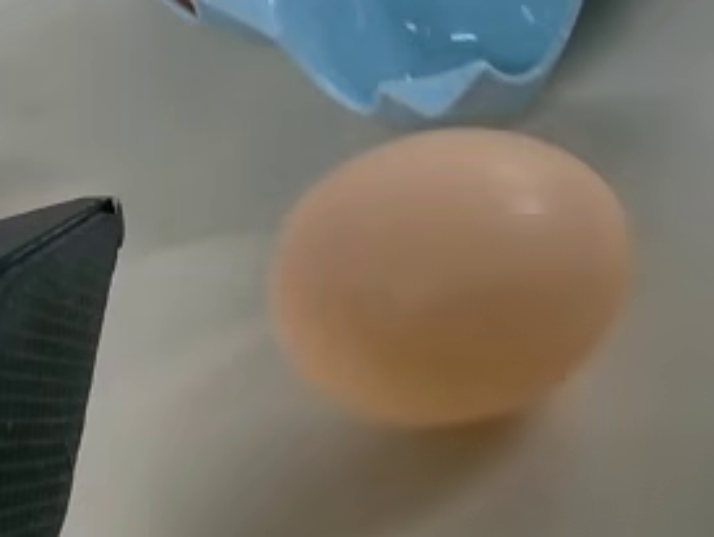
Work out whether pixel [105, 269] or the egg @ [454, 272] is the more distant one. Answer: The egg @ [454, 272] is further away.
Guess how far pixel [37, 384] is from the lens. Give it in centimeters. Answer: 8.1 cm.
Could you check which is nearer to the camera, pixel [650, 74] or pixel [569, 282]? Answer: I'd say pixel [569, 282].
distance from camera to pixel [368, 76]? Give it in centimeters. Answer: Looks like 17.5 cm.
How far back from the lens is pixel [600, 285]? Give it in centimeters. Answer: Maybe 12.6 cm.
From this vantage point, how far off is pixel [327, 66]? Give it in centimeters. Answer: 17.4 cm from the camera.
